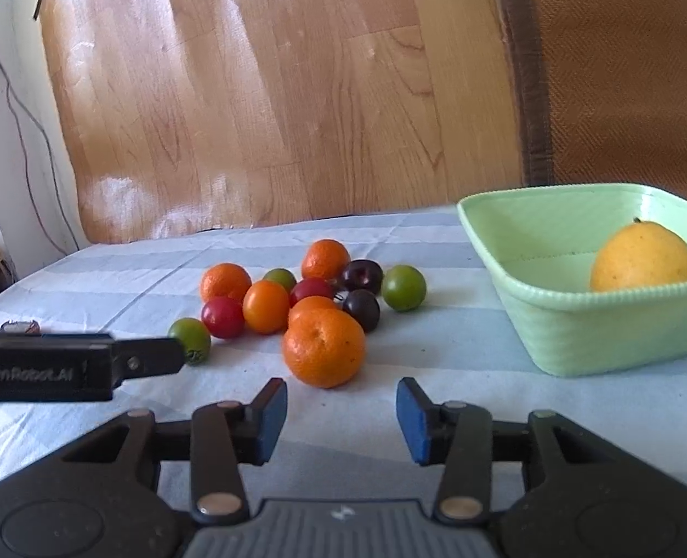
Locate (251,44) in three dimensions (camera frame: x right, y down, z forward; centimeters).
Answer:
(-11.6, -30.3, 45.8)

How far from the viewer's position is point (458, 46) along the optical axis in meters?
0.39

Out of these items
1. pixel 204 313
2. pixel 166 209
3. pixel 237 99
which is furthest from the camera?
pixel 166 209

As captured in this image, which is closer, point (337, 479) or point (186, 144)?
point (337, 479)

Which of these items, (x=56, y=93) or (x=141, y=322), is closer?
(x=141, y=322)

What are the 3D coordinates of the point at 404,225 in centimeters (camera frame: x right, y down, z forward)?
(6.6, -5.9, 43.9)

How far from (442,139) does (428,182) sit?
0.06 metres

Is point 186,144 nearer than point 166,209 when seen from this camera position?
Yes

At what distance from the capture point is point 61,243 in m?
0.73

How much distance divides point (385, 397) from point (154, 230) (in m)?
0.55

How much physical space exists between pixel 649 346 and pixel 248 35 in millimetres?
529

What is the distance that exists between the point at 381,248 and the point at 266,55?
299mm

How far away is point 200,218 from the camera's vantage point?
1.934 ft

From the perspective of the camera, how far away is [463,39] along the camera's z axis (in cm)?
38.1

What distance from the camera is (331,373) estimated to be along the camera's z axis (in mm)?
191

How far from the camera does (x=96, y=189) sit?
0.66 m

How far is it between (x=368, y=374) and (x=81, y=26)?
2.433 feet

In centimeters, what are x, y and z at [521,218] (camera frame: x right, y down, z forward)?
(13.1, -4.5, 28.2)

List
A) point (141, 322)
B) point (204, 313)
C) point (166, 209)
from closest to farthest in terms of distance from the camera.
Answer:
point (204, 313), point (141, 322), point (166, 209)

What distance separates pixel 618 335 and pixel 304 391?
0.15m

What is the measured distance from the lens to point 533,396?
16.7cm

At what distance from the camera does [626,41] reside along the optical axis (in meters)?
0.30

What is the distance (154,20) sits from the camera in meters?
0.47
